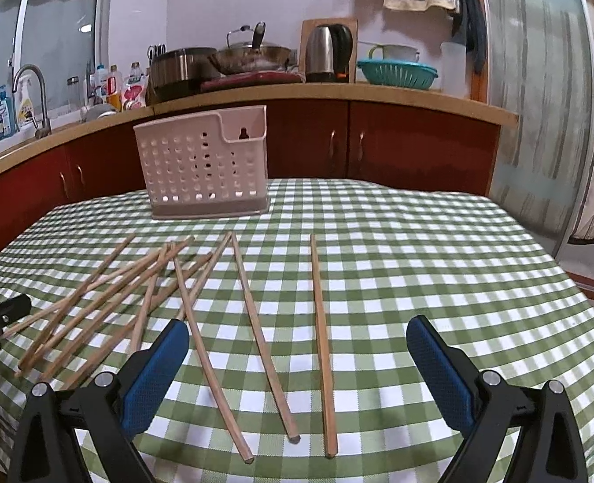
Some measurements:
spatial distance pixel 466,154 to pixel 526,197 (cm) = 99.6
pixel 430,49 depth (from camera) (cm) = 79.4
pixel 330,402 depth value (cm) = 13.8
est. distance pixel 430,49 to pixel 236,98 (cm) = 81.9
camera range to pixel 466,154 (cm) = 51.4
